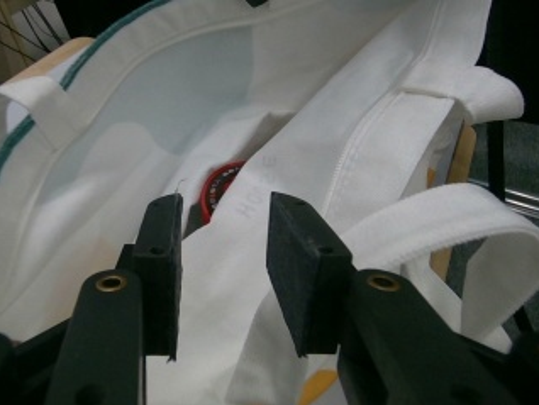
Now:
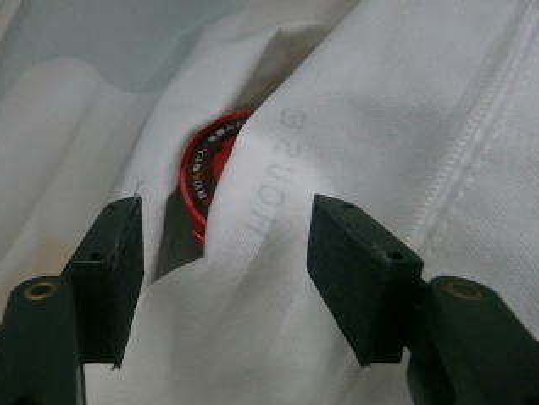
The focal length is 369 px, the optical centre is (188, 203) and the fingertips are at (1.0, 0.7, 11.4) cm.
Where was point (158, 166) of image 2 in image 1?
[190, 181]
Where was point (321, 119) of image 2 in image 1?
[284, 159]
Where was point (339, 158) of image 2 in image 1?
[294, 179]
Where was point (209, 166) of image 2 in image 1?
[221, 190]
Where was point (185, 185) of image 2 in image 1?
[204, 200]
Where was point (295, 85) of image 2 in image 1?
[271, 143]
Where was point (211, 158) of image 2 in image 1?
[222, 185]
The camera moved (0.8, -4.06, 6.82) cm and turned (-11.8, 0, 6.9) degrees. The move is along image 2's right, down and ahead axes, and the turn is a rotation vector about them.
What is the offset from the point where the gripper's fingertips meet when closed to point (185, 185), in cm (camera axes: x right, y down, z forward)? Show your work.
In image 1: (204, 200)
Lens distortion: small
Without the rotation = (204, 200) rotated by (11.8, 0, -6.9) degrees = (199, 121)
Shift in y = 121 - 185 = -64 px
Pixels from centre = 121 - 203 = -82 px
Depth = (focal length · move down - pixels from centre · move ahead) / shift = (369 · (-4.06) - (-82) · 6.82) / (-64) = (-1498.14 - (-559.24)) / (-64) = -938.9 / (-64) = 14.7 cm
Right of the camera = (x - centre x) · depth / focal length = (185 - 188) · 14.7 / 369 = -0.1 cm
Down from the camera = (y - centre y) · depth / focal length = (185 - 203) · 14.7 / 369 = -0.7 cm
Offset = (right, down, depth) - fingertips = (-0.1, -0.7, 14.7) - (1.0, 0.7, 11.4) = (-1.1, -1.4, 3.3) cm
Between the fingers? no
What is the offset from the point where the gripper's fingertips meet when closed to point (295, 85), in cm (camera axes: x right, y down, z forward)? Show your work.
In image 1: (271, 143)
Lens distortion: small
Without the rotation = (271, 143) rotated by (11.8, 0, -6.9) degrees = (263, 51)
Shift in y = 51 - 85 = -34 px
Pixels from centre = 51 - 203 = -152 px
Depth = (focal length · move down - pixels from centre · move ahead) / shift = (369 · (-4.06) - (-152) · 6.82) / (-34) = (-1498.14 - (-1036.64)) / (-34) = -461.5 / (-34) = 13.6 cm
Right of the camera = (x - centre x) · depth / focal length = (295 - 188) · 13.6 / 369 = 3.9 cm
Down from the camera = (y - centre y) · depth / focal length = (85 - 203) · 13.6 / 369 = -4.3 cm
Offset = (right, down, depth) - fingertips = (3.9, -4.3, 13.6) - (1.0, 0.7, 11.4) = (2.9, -5.0, 2.2) cm
Between the fingers? no
